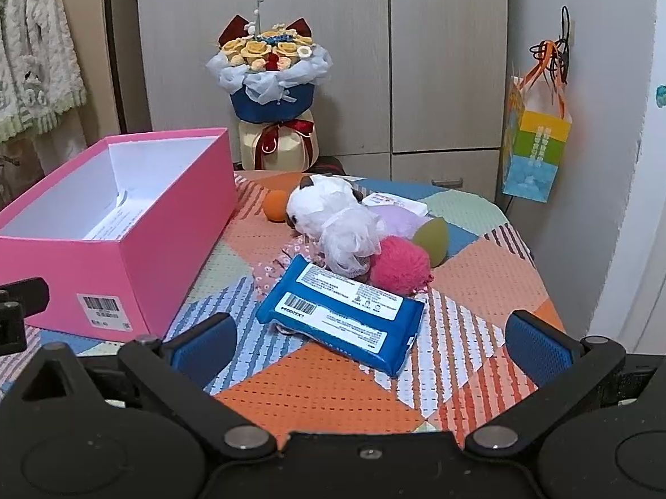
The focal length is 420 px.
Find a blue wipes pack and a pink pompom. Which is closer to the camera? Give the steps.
Blue wipes pack: pixel (339, 313), depth ~ 33.6 cm
Pink pompom: pixel (401, 265), depth ~ 37.9 cm
Compare the depths: 33.6 < 37.9
Closer to the camera: blue wipes pack
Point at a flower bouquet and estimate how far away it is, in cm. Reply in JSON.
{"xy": [271, 70], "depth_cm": 82.7}
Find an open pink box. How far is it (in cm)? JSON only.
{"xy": [99, 268], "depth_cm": 28.1}
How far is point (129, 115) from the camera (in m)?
1.212
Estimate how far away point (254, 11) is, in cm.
99.4
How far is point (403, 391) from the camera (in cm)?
29.4
